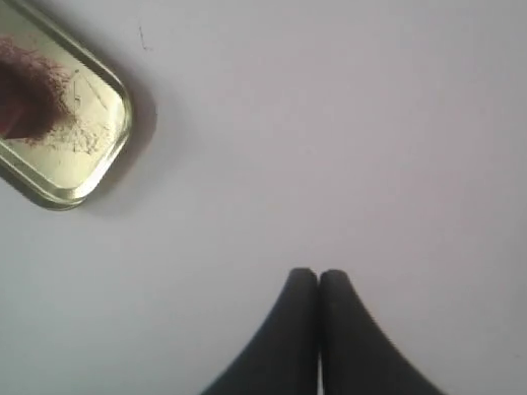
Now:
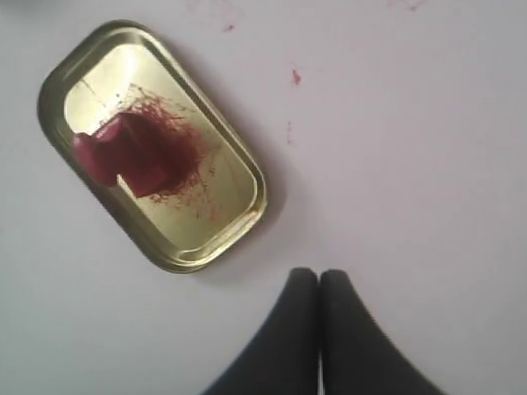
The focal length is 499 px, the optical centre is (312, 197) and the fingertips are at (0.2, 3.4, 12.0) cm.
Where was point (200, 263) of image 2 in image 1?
[82, 196]
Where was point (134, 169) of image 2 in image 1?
out of view
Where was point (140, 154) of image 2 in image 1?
[1, 98]
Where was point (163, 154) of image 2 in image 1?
[25, 92]
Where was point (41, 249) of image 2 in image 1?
out of view
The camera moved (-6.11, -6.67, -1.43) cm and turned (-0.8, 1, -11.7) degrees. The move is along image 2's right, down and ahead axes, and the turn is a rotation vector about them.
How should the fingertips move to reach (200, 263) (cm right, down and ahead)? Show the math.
Same point in image 1: (82, 196)
Lens distortion: small
Corrected for the turn = (82, 196) rotated by (0.8, -1, 11.7) degrees = (77, 141)
Parallax in x = 77 - 200 = -123 px
Pixels from centre = 77 - 312 = -235 px
Depth = (focal length * move right - pixels from centre * move ahead) / parallax = (499 * (-6.11) - (-235) * (-1.43)) / (-123) = (-3048.89 - 336.05) / (-123) = -3384.94 / (-123) = 27.5 cm
Right of the camera = (x - centre x) * depth / focal length = (200 - 312) * 27.5 / 499 = -6.2 cm
Down from the camera = (y - centre y) * depth / focal length = (263 - 197) * 27.5 / 499 = 3.6 cm
From the fingertips = (right, down, depth) - fingertips = (-6.2, 3.6, 27.5) - (0.2, 3.4, 12.0) = (-6.4, 0.2, 15.5) cm
Between the fingers? no
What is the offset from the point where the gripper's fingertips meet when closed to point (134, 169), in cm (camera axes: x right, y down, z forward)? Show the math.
Same point in image 1: out of view, so can't triangulate
Depth: about 26.3 cm
Right of the camera = (x - centre x) * depth / focal length = (134 - 312) * 26.3 / 499 = -9.4 cm
Down from the camera = (y - centre y) * depth / focal length = (169 - 197) * 26.3 / 499 = -1.5 cm
From the fingertips = (right, down, depth) - fingertips = (-9.4, -1.5, 26.3) - (0.2, 3.4, 12.0) = (-9.6, -4.9, 14.3) cm
Between the fingers? no
